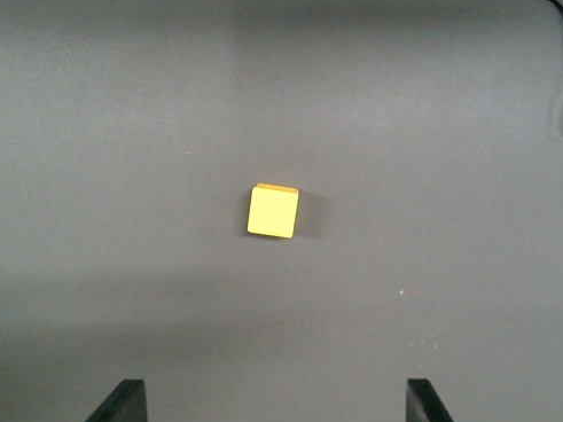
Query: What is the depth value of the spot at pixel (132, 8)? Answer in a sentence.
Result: Relative to the camera, the spot at pixel (132, 8) sits at a depth of 51.4 centimeters.
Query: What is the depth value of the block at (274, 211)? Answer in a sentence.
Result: Relative to the camera, the block at (274, 211) sits at a depth of 48.8 centimeters.
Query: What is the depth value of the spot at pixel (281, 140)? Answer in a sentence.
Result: Relative to the camera, the spot at pixel (281, 140) sits at a depth of 52.7 centimeters.
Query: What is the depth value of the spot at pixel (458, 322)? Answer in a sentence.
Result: Relative to the camera, the spot at pixel (458, 322) sits at a depth of 54.8 centimeters.
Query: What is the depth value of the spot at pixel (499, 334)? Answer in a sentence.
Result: Relative to the camera, the spot at pixel (499, 334) sits at a depth of 54.8 centimeters.
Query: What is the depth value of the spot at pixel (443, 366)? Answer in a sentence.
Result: Relative to the camera, the spot at pixel (443, 366) sits at a depth of 55.7 centimeters.
